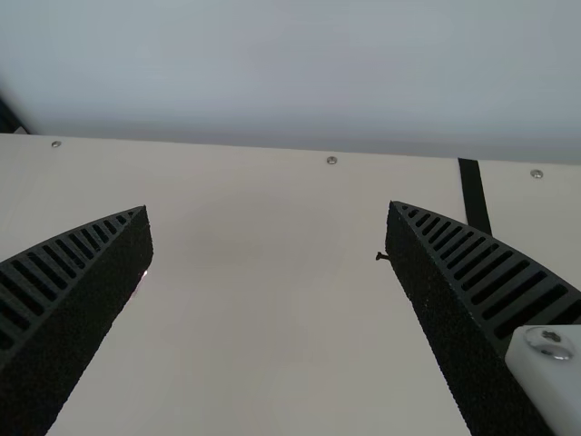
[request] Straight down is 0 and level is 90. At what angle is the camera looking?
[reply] about 38 deg
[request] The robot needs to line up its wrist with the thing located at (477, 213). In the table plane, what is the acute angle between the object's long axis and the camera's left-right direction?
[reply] about 81 deg
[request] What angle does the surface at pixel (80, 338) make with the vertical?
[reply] about 6 deg
